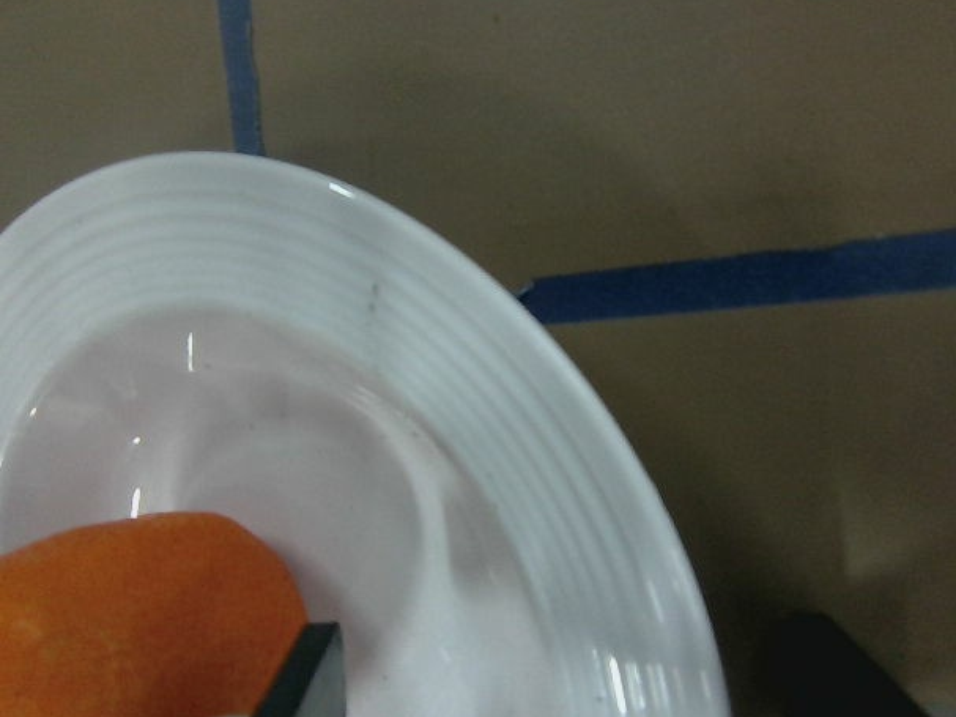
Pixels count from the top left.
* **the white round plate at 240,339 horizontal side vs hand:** Left
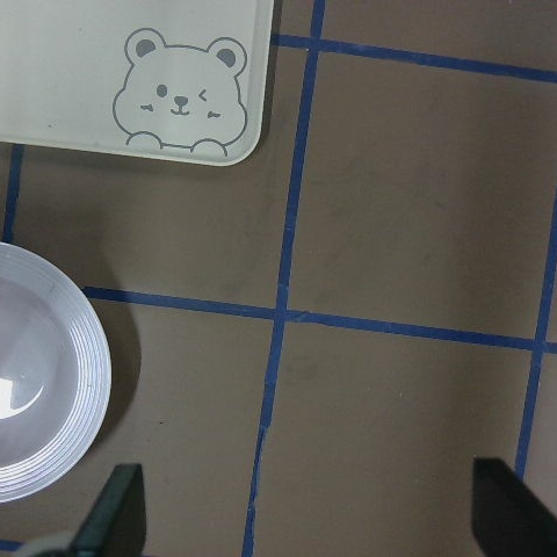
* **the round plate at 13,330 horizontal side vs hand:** Left
